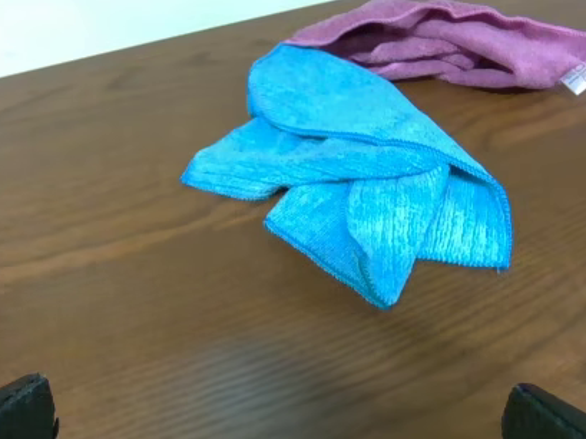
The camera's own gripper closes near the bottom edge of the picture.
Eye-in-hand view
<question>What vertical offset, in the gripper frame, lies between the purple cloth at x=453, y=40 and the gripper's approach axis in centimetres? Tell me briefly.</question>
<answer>Offset is 6.7cm up.</answer>
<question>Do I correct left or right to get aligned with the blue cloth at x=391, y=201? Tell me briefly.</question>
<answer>I'd say right.</answer>
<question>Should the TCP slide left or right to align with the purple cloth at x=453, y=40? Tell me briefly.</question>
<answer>For the purple cloth at x=453, y=40, it's right.</answer>
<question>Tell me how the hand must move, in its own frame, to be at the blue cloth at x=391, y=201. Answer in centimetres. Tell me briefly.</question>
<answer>Move the gripper 7.1cm right, 2.3cm down and 20.5cm forward.</answer>
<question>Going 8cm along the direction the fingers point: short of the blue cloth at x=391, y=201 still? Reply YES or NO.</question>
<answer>YES</answer>
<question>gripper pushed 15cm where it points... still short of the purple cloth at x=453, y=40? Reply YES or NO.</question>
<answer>YES</answer>
